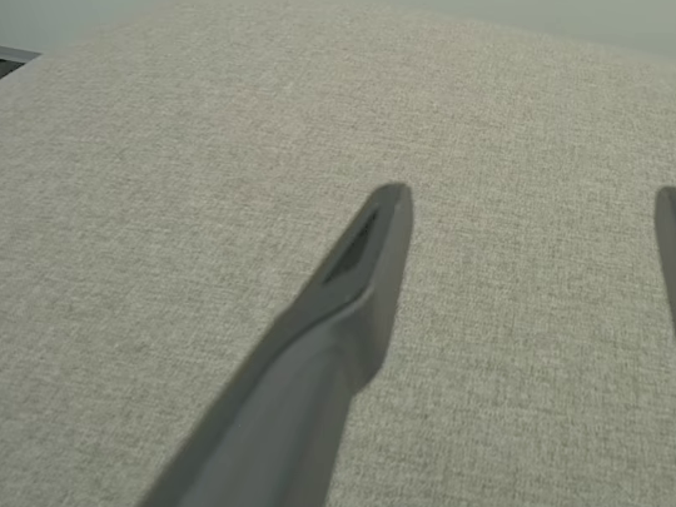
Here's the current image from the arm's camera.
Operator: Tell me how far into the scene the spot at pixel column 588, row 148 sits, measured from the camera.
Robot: About 27.0 centimetres from the camera.
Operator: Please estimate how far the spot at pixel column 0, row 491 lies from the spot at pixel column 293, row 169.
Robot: Just about 14.2 centimetres.
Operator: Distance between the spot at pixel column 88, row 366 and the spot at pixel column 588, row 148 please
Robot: I'd say 21.2 centimetres.
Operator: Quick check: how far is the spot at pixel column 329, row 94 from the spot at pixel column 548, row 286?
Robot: Roughly 15.8 centimetres.
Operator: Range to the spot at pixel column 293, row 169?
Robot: The camera is 27.2 centimetres from the spot at pixel column 293, row 169.
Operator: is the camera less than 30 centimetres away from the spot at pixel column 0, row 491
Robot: Yes.
